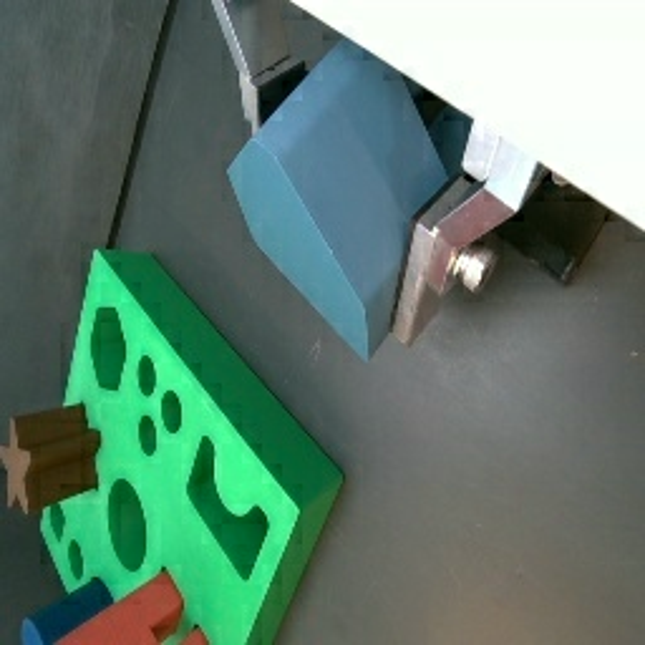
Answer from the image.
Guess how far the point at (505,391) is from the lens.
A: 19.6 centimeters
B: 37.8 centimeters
A
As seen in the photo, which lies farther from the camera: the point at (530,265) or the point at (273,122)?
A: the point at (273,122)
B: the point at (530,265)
B
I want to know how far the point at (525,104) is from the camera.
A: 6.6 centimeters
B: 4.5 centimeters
A
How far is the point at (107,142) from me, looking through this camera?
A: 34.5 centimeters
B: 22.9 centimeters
A
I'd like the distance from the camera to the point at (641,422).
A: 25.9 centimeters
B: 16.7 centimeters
B
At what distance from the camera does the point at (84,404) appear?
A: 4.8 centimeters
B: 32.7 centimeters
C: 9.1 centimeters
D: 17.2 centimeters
B
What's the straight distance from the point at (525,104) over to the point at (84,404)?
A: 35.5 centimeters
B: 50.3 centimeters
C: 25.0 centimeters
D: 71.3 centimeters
A
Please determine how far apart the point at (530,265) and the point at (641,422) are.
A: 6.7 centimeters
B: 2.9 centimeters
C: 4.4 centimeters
A
